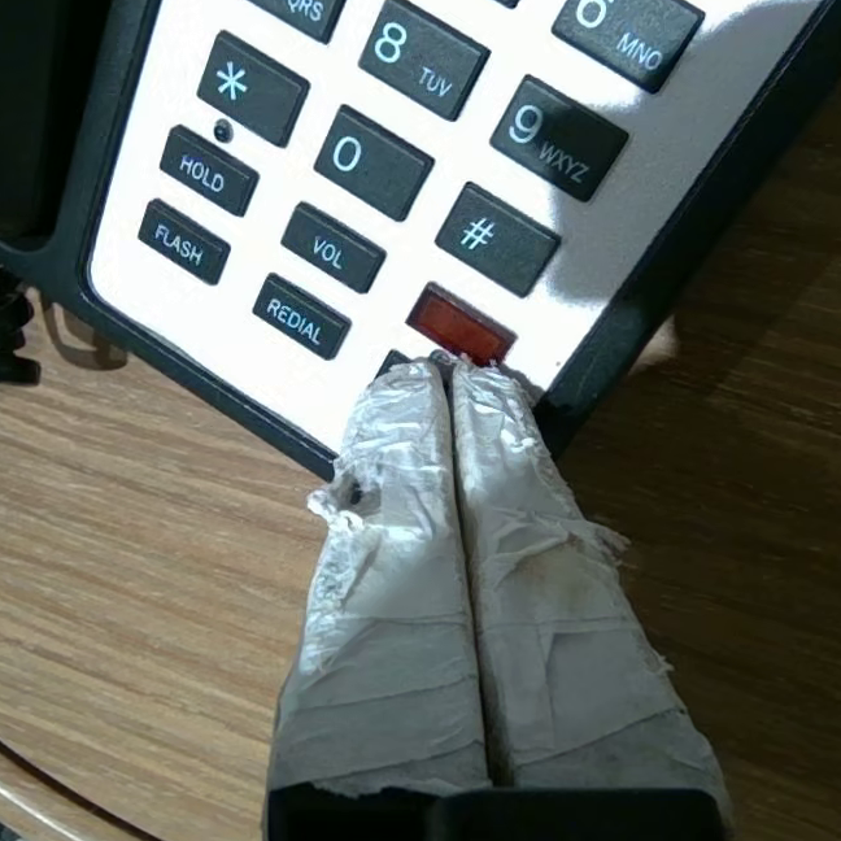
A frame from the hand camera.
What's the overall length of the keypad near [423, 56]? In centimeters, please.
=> 1.4 cm
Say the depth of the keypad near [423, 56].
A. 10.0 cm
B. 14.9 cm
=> A
